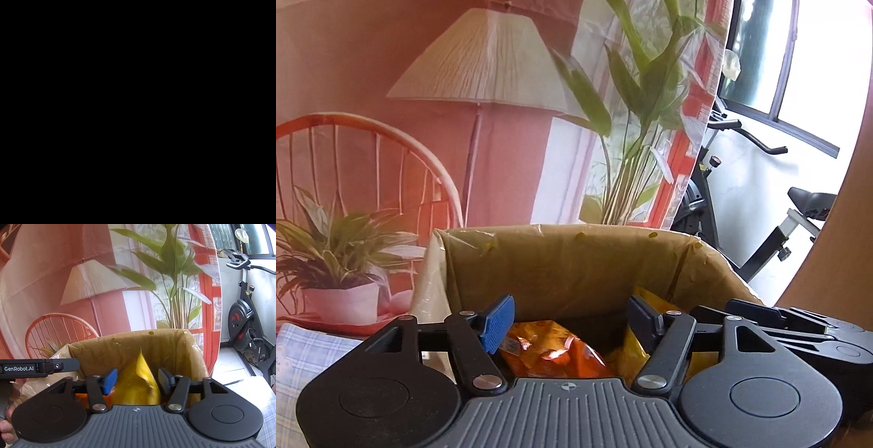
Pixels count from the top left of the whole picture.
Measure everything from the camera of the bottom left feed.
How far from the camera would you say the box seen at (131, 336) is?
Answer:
26.8 cm.
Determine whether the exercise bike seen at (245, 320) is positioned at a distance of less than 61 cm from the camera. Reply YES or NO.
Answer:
NO.
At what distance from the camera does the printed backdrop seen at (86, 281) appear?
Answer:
36.1 cm.
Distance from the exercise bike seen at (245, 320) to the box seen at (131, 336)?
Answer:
104.6 cm.
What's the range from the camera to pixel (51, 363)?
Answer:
19.6 cm.
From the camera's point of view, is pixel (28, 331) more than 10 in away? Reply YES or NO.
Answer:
YES.
